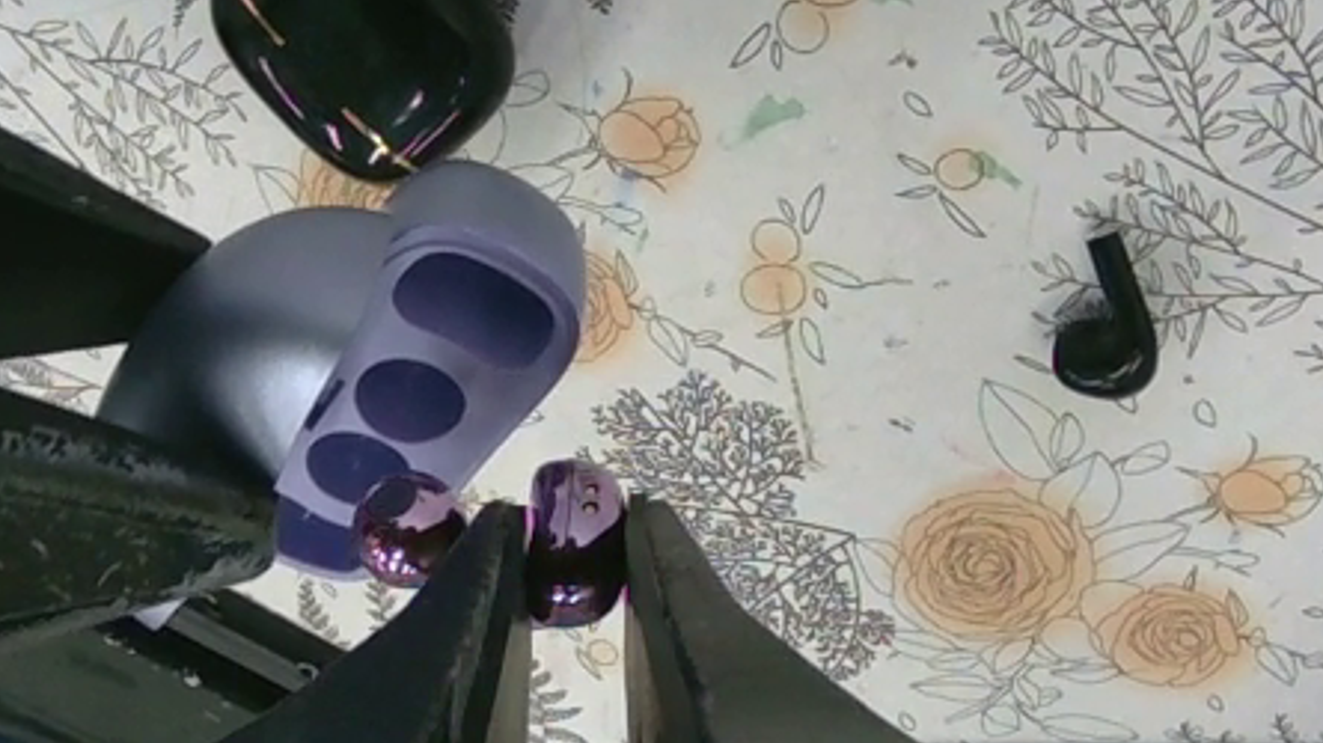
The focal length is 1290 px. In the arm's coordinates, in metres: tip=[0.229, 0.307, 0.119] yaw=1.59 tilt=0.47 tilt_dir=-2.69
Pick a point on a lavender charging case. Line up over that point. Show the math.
Lavender charging case: at (346, 352)
Spot straight below the gripper: (705, 206)
Offset right in the picture ≈ -0.018 m
Offset up in the picture ≈ 0.028 m, after correcting for the viewing angle (in raw pixels, the point is below the landing spot)
Picture right, in the arm's axes = (cos(yaw), sin(yaw)) = (cos(1.59), sin(1.59)) = (-0.019, 1.000)
Picture up, in the arm's axes = (-sin(yaw), cos(yaw)) = (-1.000, -0.019)
Move = offset right * picture right + offset up * picture up = -0.018 * (-0.019, 1.000) + 0.028 * (-1.000, -0.019) = (-0.028, -0.019) m
Goal = tip + move = (0.229, 0.307) + (-0.028, -0.019) = (0.201, 0.288) m
Distance to move = sqrt((-0.028)^2 + (-0.019)^2) = 0.034 m
Lined up before the move (within 0.02 m)? 0.034 >= 0.02, so no
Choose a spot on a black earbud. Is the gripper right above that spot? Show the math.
Black earbud: at (1110, 343)
Spot straight below the gripper: (705, 206)
Offset right in the picture ≈ 0.077 m
Offset up in the picture ≈ -0.017 m
Picture right, in the arm's axes = (cos(yaw), sin(yaw)) = (cos(1.59), sin(1.59)) = (-0.019, 1.000)
Picture up, in the arm's axes = (-sin(yaw), cos(yaw)) = (-1.000, -0.019)
Move = offset right * picture right + offset up * picture up = 0.077 * (-0.019, 1.000) + (-0.017) * (-1.000, -0.019) = (0.016, 0.077) m
Goal = tip + move = (0.229, 0.307) + (0.016, 0.077) = (0.245, 0.384) m
Distance to move = sqrt(0.016^2 + 0.077^2) = 0.079 m
Lined up (within 0.02 m)? 0.079 >= 0.02, so no
